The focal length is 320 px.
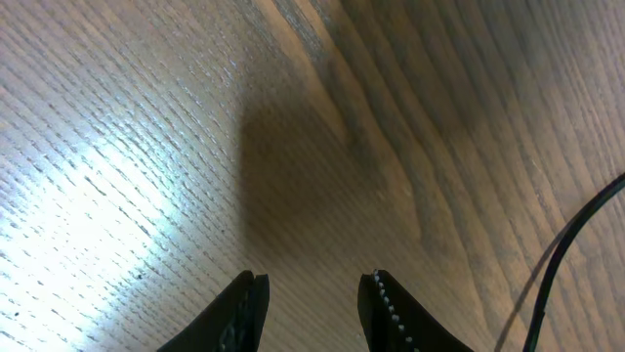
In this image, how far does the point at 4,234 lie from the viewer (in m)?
0.11

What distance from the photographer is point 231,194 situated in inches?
4.92

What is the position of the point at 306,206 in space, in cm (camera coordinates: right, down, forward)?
(-0.4, 1.3, 13.3)

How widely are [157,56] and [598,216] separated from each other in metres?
0.23

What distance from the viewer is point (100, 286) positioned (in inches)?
4.82

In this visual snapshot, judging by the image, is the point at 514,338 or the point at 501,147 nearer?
the point at 501,147

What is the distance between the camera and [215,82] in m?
0.11

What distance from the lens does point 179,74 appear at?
0.361ft

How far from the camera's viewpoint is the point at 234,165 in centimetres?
12.2

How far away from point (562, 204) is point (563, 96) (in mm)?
57

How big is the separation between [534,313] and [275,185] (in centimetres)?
17.3

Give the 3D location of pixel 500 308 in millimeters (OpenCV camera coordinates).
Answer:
(104, 74, 176)

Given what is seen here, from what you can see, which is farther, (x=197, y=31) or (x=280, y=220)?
(x=280, y=220)

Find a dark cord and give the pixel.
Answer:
[568,239]

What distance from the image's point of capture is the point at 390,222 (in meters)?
0.14

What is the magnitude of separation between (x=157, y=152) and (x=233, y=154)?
2.7 cm

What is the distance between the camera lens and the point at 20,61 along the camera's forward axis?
9.9cm

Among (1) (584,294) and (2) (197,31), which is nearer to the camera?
(2) (197,31)
